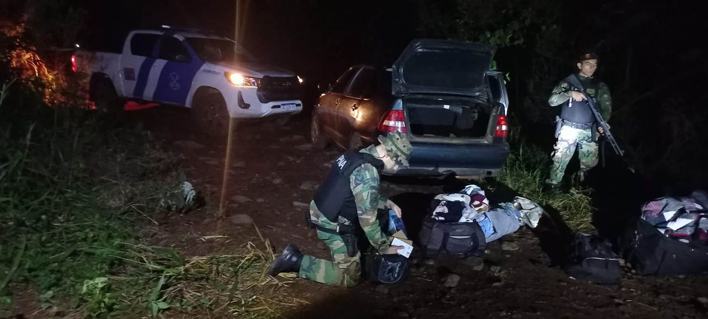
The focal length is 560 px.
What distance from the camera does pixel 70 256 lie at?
4.14 metres

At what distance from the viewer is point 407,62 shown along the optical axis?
5.97 metres

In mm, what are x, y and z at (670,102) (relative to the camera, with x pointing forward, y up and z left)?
(7773, 793, -4423)

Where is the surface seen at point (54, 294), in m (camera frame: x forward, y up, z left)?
(3.78, -0.91, 2.04)

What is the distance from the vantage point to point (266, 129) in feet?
31.3

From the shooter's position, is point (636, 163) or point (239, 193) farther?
point (636, 163)

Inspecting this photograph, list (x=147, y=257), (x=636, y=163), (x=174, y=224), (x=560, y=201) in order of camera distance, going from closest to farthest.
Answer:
1. (x=147, y=257)
2. (x=174, y=224)
3. (x=560, y=201)
4. (x=636, y=163)

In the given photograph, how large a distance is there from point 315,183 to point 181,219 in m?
1.95

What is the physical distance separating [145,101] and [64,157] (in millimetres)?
4544

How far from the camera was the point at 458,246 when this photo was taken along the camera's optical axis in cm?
483

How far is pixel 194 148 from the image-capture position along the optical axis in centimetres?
794

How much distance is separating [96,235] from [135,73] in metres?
5.71

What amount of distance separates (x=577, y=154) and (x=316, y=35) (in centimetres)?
1005

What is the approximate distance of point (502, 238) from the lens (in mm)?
5375

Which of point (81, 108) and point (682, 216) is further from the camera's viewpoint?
point (81, 108)

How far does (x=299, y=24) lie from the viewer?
634 inches

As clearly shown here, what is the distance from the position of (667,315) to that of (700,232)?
852 millimetres

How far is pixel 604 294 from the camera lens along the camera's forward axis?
14.1ft

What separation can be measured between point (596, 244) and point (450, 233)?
1185 mm

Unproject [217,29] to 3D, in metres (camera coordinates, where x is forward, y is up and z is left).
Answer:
(17.08, 3.98, 4.18)

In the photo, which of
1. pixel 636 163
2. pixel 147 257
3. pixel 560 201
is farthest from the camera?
pixel 636 163

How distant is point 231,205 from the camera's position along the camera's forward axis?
5.78 metres

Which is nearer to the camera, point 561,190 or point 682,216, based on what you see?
point 682,216
